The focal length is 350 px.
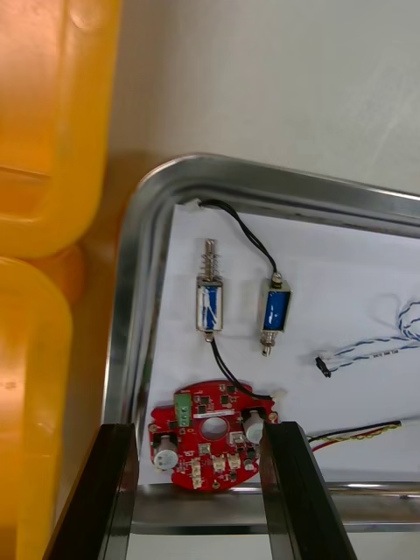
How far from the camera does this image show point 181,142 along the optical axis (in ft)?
0.579

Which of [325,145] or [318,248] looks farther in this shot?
[318,248]

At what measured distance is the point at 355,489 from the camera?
0.286 m

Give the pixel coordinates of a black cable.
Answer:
(248, 237)

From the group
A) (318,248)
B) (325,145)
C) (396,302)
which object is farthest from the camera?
(396,302)

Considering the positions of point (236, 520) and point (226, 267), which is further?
point (236, 520)

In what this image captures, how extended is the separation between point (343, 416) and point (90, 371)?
19.0cm

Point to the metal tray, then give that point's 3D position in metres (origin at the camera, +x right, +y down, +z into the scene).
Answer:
[132, 288], at (-0.035, 0.008, 0.172)

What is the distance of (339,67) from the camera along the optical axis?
0.174 metres

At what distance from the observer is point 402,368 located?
9.90 inches

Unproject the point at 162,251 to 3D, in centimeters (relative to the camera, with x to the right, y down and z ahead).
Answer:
(-2.2, -1.1, 19.2)

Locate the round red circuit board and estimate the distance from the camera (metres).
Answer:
(199, 452), 0.242 metres

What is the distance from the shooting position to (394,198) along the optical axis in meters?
0.170

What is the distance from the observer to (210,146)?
0.179 metres

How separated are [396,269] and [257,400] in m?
0.127

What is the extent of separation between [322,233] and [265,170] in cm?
6.8

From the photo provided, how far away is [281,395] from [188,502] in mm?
106

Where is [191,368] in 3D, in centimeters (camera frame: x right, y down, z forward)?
(-0.7, 6.4, 22.6)

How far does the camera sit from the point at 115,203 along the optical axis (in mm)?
183

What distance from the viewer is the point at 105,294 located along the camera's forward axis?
7.87 inches
